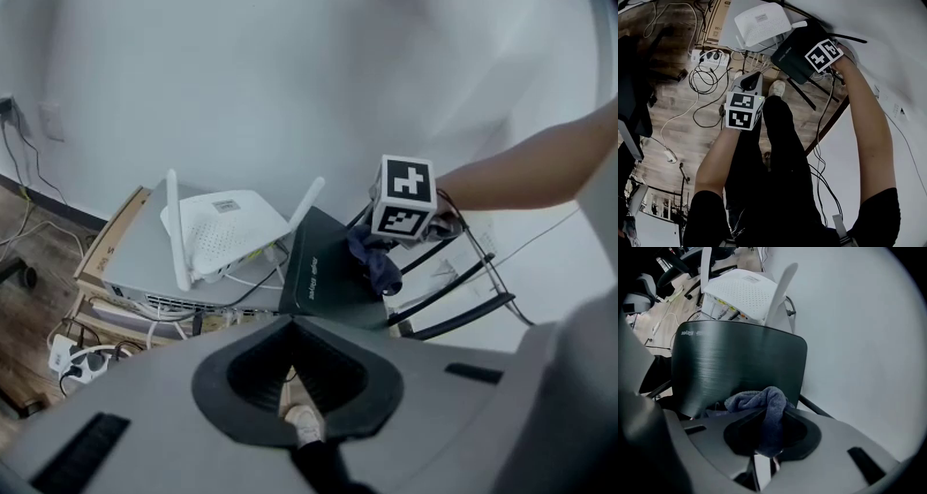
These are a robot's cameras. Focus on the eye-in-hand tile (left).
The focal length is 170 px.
What distance is there between point (x=380, y=119) and the grey box at (x=136, y=270) (cm)?
Answer: Close to 46.0 centimetres.
I want to know how far the grey box at (x=136, y=270) is from the camera. Measure in cm.
Answer: That's 14.4 centimetres.
Report the depth value at point (x=150, y=198). Measure in cm.
Answer: Depth: 20.4 centimetres.
Tell me how far into the scene point (x=144, y=170) sits, measured from the camera. Measure in cm.
Answer: The camera is 26.5 centimetres from point (x=144, y=170).
Which of point (x=232, y=274) or point (x=208, y=143) is the shorter distance from the camera?
Answer: Point (x=232, y=274), it seems.
